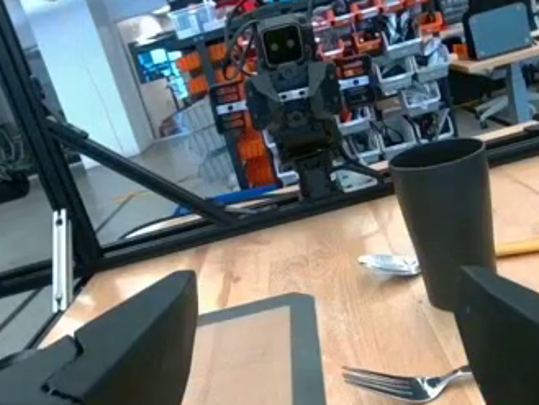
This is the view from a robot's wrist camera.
Q: Sorting detections by x descending, would the black cup come before or after an object sitting exactly at the image centre?
A: Before.
Q: Gripper's trailing side when heading for the black cup, camera view: right or left?
A: Left.
